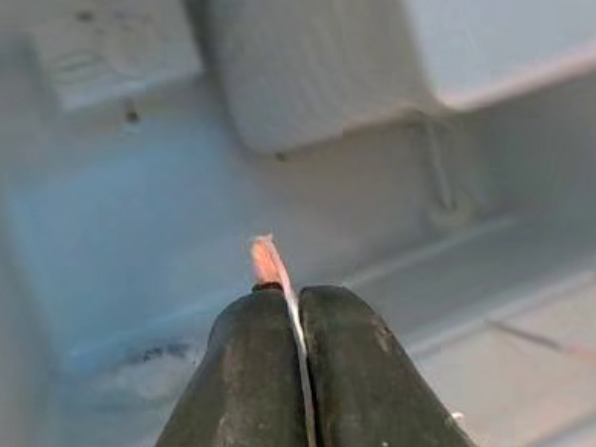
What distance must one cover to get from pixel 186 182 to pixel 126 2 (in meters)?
0.113

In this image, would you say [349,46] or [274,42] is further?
[274,42]

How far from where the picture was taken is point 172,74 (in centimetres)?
34.4

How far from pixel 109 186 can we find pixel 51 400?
0.131 meters

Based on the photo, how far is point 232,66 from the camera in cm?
35.9

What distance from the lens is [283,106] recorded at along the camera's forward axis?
0.309 meters

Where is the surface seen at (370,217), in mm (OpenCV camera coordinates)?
(48, -4, 423)

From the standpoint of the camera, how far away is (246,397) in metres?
0.065

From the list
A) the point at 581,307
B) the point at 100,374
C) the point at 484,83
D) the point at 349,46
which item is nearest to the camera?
the point at 484,83

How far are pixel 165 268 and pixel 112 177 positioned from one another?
6.5 centimetres

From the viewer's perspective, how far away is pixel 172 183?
39.1 centimetres

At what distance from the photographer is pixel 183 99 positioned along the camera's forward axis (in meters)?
0.390

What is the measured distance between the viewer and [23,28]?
31.7 centimetres

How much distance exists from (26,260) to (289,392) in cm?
34.5

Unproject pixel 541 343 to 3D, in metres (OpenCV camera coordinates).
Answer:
(0.101, 0.050, 0.269)

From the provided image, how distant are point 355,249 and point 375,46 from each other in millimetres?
238

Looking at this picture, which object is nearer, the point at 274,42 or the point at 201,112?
the point at 274,42

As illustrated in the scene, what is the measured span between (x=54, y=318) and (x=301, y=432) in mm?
348

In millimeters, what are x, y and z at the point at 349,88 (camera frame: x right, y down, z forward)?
(18, -49, 230)

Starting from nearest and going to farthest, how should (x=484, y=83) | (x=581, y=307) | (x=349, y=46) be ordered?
(x=484, y=83) < (x=349, y=46) < (x=581, y=307)

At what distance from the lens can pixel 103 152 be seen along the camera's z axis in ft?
1.247

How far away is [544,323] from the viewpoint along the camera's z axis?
0.274 meters

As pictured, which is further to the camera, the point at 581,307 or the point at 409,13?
the point at 581,307
